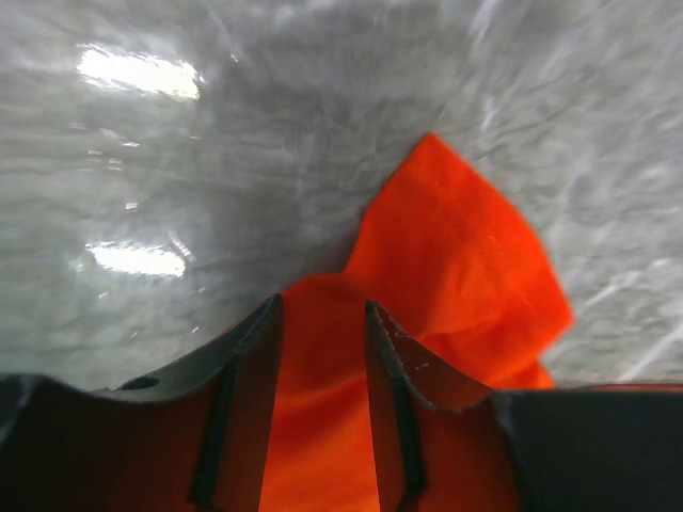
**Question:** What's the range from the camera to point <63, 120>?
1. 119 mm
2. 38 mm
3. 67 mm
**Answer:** 1.

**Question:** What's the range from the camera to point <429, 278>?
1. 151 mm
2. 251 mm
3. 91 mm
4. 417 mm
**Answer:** 1.

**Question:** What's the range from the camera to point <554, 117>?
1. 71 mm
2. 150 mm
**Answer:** 2.

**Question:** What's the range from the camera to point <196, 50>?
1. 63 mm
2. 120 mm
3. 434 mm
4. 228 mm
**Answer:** 2.

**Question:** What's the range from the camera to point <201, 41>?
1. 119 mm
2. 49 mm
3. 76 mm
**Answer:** 1.

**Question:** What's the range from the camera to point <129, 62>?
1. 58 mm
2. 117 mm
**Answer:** 2.

